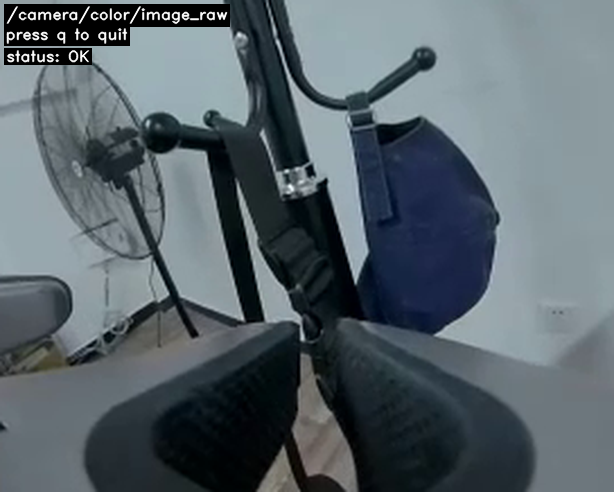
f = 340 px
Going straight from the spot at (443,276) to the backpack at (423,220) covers 5.1 cm.
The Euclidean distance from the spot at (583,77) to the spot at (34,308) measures 84.2 cm.
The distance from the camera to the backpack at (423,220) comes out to 25.4 cm.
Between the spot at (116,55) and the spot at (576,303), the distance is 211.4 cm.
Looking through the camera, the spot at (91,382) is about 7.4 cm away.
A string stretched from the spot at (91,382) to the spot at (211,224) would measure 162.7 cm.
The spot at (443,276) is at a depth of 26.8 cm.
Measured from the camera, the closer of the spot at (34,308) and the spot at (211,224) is the spot at (34,308).
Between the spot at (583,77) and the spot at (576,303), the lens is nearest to the spot at (583,77).
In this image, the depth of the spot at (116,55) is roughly 143.2 cm.
